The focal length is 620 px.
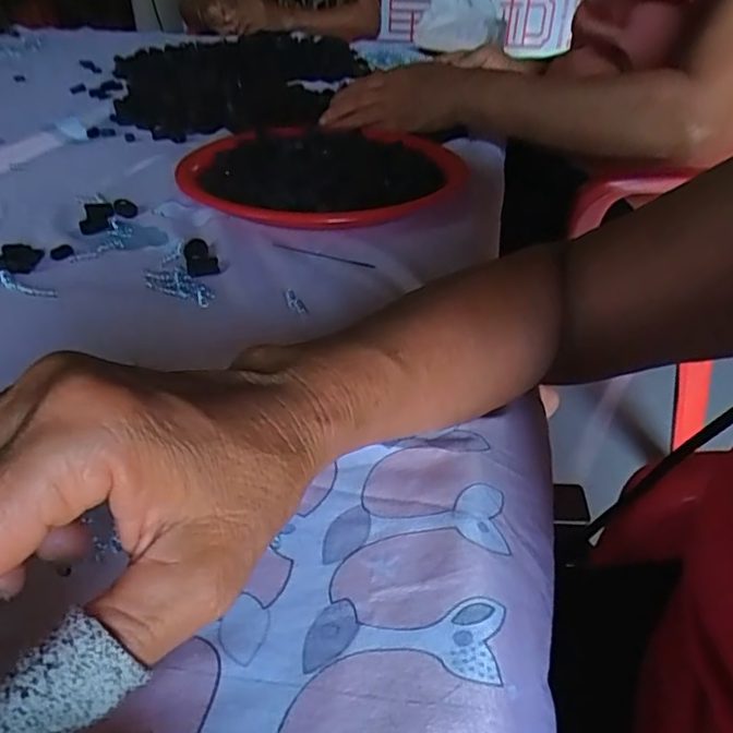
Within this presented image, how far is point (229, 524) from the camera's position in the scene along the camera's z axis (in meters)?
0.172

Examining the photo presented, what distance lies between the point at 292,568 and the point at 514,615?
0.085 m

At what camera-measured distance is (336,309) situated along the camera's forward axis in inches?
16.25

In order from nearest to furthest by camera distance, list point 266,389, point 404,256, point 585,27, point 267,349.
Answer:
point 266,389, point 267,349, point 404,256, point 585,27

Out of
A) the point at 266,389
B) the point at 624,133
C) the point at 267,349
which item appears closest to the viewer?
the point at 266,389

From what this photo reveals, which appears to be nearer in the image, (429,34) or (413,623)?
(413,623)

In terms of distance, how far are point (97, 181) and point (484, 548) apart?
52.9 cm

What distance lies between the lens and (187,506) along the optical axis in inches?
6.59

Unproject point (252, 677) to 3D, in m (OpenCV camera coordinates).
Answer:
(-0.038, 0.102, 0.203)

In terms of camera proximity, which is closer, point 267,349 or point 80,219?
point 267,349

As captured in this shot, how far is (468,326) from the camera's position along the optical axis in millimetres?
285

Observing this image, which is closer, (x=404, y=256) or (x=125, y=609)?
(x=125, y=609)

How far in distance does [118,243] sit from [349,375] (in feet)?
1.058

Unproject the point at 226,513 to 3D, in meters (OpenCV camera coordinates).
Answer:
(-0.039, 0.041, 0.172)

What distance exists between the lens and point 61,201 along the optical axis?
551 millimetres

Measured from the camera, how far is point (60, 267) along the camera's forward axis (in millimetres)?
438

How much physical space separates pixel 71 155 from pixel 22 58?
2.069 feet

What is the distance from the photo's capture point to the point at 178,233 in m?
0.486

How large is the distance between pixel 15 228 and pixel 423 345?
0.399 meters

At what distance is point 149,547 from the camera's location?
0.164 metres

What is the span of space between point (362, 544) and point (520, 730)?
84 millimetres

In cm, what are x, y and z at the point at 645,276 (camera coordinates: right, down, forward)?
(12.9, -4.2, 28.5)

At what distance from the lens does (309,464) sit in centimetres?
20.2
